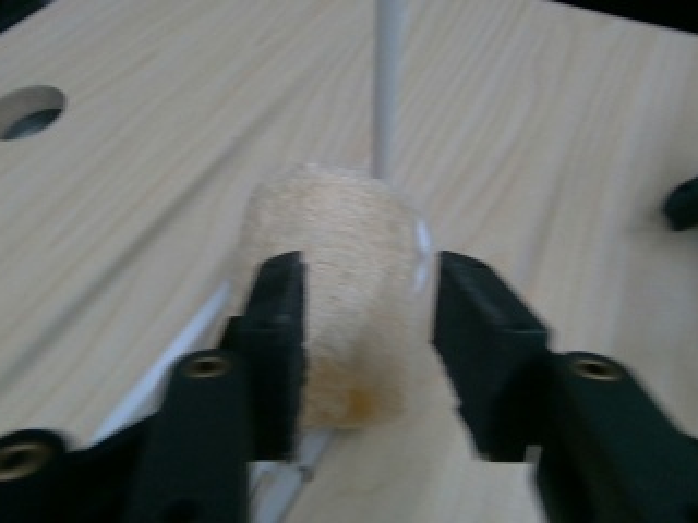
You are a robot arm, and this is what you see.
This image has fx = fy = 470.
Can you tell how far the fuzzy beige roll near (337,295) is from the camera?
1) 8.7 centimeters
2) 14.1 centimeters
2) 14.1 centimeters
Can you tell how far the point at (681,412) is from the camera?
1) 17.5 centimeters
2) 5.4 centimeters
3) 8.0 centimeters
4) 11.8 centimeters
1) 17.5 centimeters
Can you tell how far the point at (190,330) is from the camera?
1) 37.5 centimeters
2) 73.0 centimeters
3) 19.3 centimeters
3) 19.3 centimeters
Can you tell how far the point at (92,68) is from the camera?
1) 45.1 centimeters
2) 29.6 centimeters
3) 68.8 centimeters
2) 29.6 centimeters
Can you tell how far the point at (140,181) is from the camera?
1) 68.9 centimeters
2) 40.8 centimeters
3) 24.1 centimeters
3) 24.1 centimeters
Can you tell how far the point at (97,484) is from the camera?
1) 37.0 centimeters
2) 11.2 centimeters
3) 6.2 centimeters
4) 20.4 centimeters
3) 6.2 centimeters
